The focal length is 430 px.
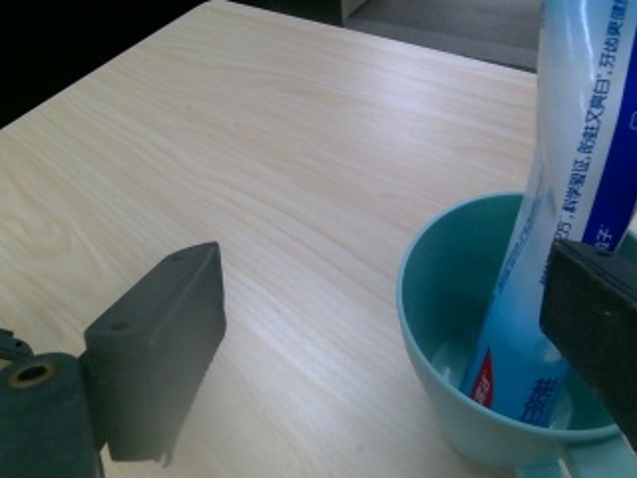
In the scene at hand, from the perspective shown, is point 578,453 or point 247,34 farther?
point 247,34

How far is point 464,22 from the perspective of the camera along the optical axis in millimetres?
1649

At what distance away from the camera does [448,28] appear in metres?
1.646

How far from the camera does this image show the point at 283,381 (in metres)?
0.242

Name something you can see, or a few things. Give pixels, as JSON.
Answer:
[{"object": "cup", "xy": [448, 413]}]

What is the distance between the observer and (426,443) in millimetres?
207

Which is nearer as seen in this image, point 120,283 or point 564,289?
point 564,289

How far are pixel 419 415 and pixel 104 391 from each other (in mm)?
182

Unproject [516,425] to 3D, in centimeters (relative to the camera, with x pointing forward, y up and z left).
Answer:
(11.3, -5.0, -5.4)

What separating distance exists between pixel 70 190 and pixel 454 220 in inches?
14.03

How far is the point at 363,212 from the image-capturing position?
304 mm

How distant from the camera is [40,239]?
361 mm

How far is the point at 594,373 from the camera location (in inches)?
2.98

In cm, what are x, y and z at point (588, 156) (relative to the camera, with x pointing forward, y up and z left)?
(10.7, 2.1, -7.0)

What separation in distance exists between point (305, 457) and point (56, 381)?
181mm

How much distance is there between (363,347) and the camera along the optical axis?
0.244 meters

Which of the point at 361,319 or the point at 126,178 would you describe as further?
the point at 126,178
